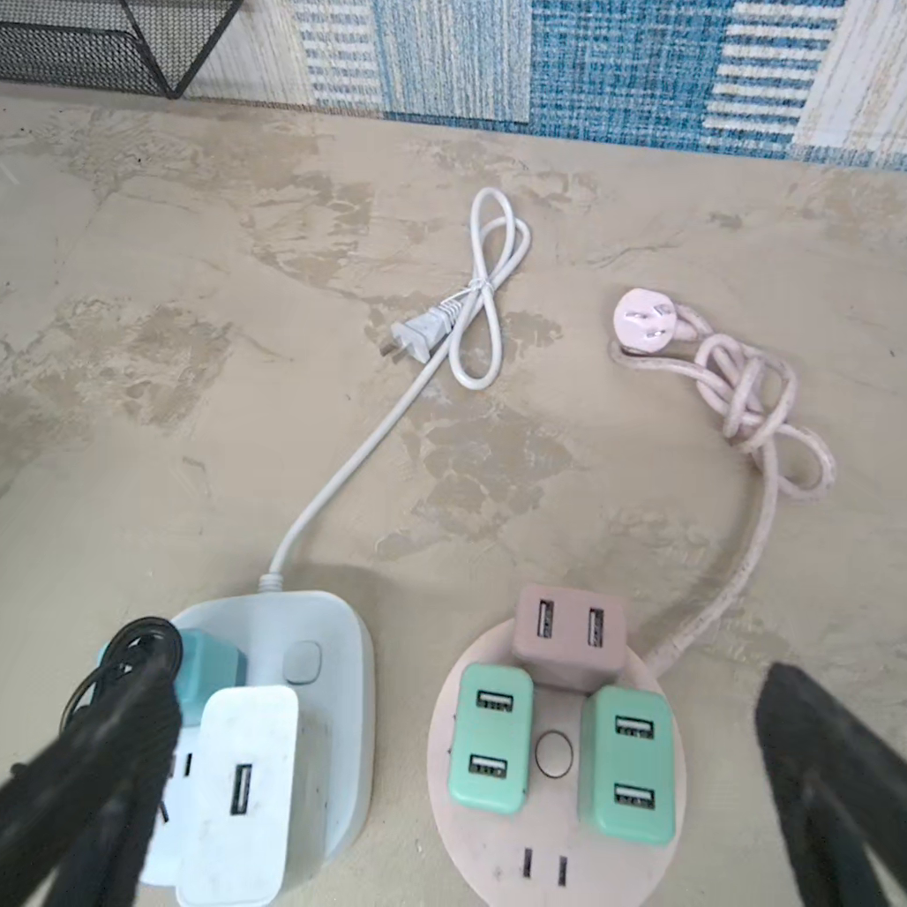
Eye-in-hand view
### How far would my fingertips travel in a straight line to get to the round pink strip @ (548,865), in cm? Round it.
17 cm

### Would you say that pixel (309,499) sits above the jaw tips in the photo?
yes

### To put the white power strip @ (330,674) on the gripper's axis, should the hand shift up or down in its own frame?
down

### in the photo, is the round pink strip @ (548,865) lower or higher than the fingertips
lower

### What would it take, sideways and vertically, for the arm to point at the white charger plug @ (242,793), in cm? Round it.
7 cm left / 11 cm down

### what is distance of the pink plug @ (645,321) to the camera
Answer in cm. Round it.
34 cm

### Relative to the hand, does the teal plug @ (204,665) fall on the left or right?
left

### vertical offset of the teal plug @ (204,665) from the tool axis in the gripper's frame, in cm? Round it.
10 cm down

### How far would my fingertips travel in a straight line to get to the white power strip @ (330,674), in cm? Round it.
19 cm

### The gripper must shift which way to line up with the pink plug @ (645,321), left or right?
right

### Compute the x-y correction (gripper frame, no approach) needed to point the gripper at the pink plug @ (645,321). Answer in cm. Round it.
10 cm right / 4 cm down

